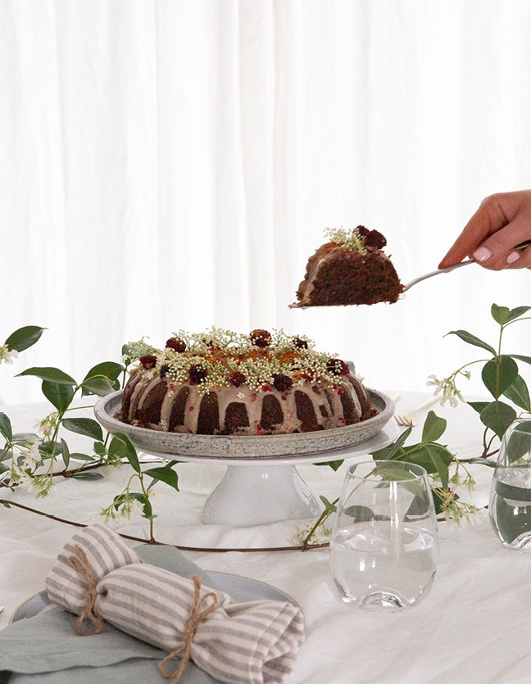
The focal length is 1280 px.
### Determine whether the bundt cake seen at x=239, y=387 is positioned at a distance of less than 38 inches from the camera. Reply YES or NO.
NO.

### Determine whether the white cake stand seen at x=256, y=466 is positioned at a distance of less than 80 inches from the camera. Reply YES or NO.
YES.

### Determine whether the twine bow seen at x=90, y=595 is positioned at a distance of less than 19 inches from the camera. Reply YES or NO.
NO.

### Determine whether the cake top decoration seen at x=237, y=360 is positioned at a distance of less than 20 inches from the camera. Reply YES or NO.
NO.

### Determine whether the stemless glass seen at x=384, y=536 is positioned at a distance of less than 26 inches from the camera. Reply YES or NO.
NO.

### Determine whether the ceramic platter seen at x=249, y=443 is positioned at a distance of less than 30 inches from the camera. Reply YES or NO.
NO.

